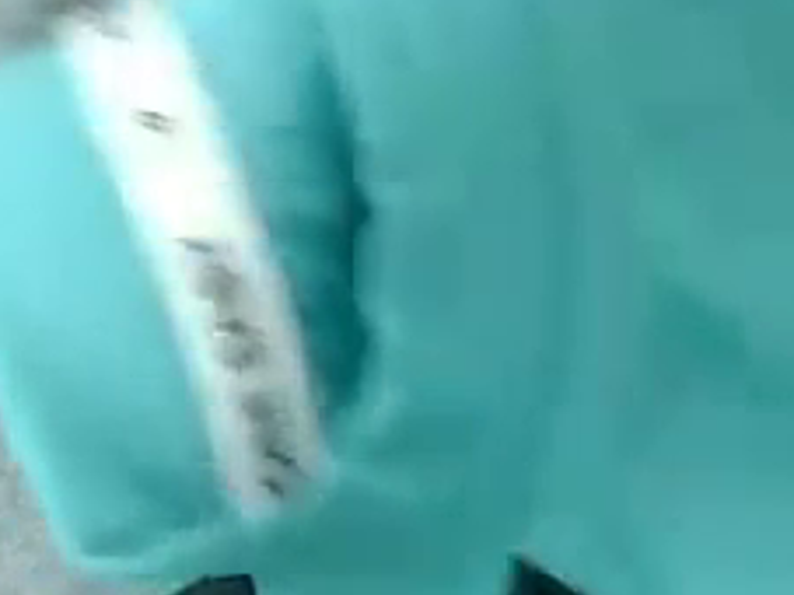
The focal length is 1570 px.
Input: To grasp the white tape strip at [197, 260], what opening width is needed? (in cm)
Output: 1.1
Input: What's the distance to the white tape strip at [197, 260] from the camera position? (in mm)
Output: 147
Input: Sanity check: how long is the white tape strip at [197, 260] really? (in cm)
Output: 5.1
